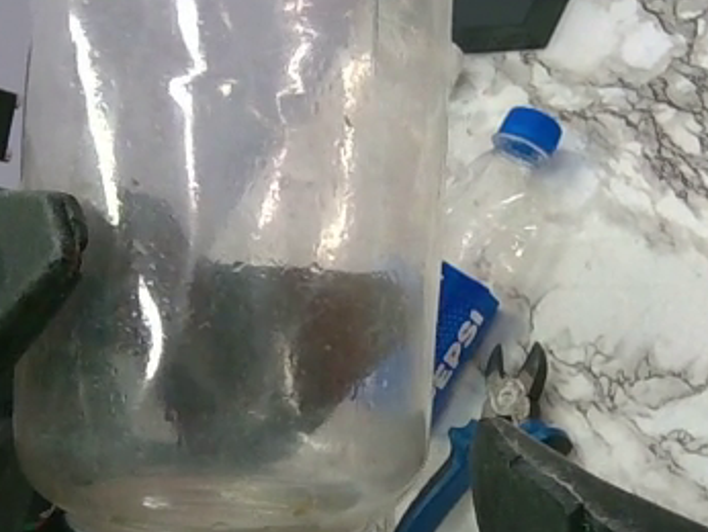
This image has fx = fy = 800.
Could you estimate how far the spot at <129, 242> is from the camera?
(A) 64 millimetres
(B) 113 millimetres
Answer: B
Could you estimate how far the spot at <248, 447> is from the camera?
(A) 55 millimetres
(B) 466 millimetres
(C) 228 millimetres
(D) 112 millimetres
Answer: D
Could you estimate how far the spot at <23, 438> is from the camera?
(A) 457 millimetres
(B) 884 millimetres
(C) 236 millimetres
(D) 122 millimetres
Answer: D
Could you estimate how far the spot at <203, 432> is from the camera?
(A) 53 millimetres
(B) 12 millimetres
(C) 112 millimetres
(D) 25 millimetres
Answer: C
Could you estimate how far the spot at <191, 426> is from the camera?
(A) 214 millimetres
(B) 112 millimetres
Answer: B
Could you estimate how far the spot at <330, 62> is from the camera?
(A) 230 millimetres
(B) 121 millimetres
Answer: B
